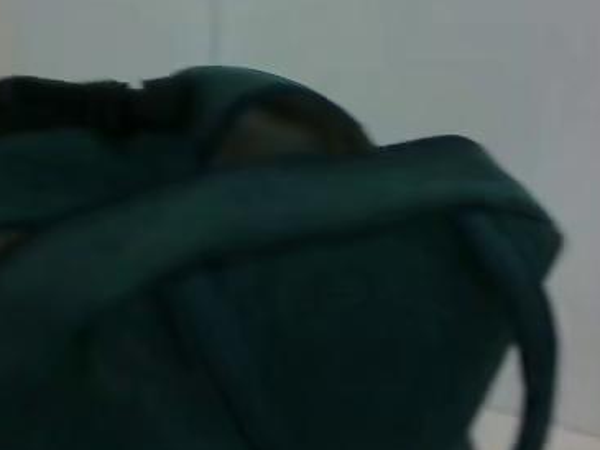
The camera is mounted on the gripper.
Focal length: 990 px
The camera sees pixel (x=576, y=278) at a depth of 61 cm.
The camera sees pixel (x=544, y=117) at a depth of 61 cm.
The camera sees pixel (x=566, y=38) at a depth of 59 cm.
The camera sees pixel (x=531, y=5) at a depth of 60 cm.
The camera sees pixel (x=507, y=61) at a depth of 62 cm.
